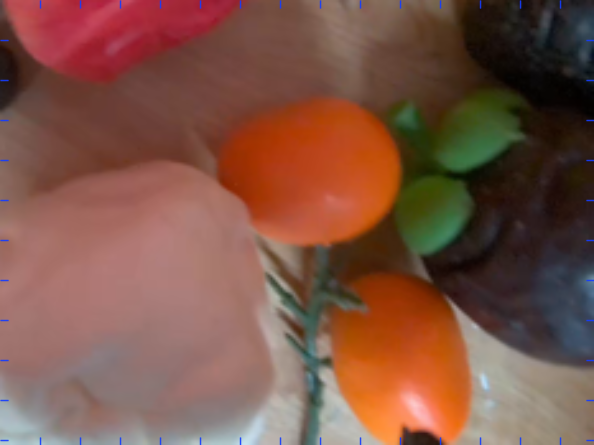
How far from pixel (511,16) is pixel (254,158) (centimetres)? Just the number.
7.8
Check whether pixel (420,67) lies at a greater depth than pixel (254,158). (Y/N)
Y.
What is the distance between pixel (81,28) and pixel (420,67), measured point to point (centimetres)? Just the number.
11.7
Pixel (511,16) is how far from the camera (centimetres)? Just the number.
16.1
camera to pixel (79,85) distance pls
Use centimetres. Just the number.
14.1
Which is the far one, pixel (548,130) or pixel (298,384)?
pixel (298,384)
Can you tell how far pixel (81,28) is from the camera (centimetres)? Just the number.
9.5
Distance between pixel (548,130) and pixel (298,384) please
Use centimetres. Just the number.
9.5
